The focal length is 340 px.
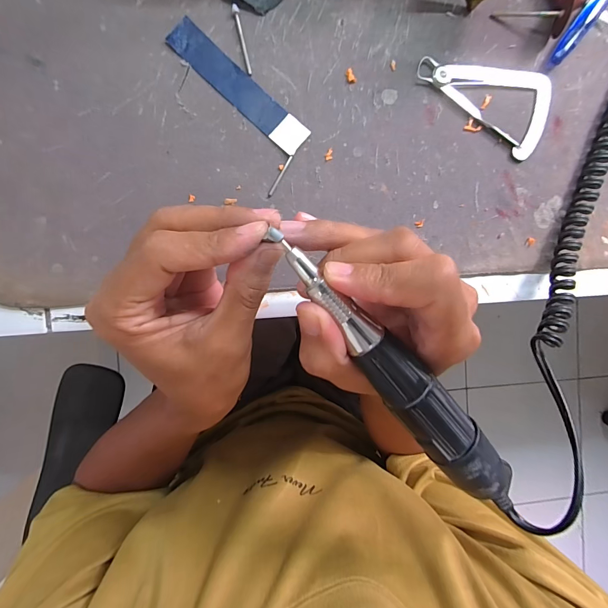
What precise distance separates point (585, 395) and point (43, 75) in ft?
4.758

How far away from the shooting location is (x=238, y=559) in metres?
0.217

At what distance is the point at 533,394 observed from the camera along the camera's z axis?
1218 millimetres

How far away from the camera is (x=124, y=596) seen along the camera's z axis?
19.6 centimetres

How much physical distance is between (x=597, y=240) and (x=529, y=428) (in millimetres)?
1270

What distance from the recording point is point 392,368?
147 millimetres

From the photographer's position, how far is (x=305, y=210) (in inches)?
8.92

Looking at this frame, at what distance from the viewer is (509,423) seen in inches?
51.66

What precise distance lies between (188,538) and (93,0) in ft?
1.137

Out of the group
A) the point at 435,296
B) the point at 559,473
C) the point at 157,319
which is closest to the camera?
the point at 435,296

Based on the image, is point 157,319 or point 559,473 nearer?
point 157,319

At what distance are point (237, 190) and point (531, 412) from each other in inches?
55.70

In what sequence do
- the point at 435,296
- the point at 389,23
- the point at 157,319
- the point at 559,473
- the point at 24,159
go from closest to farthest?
the point at 435,296 < the point at 157,319 < the point at 24,159 < the point at 389,23 < the point at 559,473

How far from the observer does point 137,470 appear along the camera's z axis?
285 mm

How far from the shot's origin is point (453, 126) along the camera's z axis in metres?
0.234

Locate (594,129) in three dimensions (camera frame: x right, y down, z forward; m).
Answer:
(0.210, -0.126, 0.245)

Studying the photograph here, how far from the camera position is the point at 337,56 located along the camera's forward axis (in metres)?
0.223

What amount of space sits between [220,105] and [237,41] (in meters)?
0.042

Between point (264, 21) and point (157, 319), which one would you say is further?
point (264, 21)

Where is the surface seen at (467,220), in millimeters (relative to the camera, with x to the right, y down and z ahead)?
(115, -58, 238)

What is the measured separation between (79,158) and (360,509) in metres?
0.319

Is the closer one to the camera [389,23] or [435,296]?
[435,296]

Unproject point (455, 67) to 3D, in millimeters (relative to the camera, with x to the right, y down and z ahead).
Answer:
(104, -162, 232)
